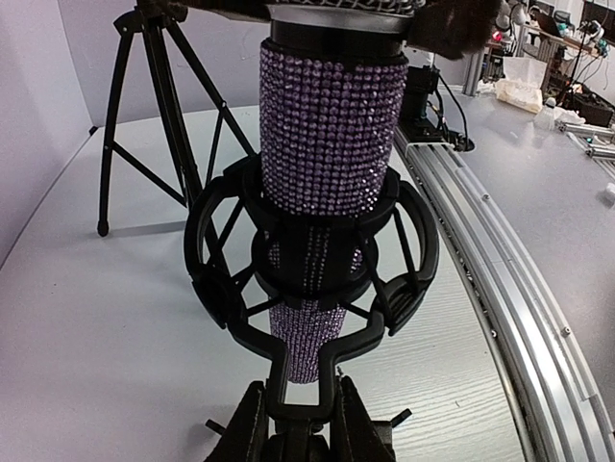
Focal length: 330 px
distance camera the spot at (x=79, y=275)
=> 38.7 centimeters
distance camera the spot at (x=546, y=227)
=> 41.4 centimeters
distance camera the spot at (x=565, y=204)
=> 45.2 centimeters
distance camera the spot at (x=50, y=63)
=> 54.4 centimeters
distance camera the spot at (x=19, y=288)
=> 36.7 centimeters
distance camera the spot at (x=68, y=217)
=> 48.0 centimeters
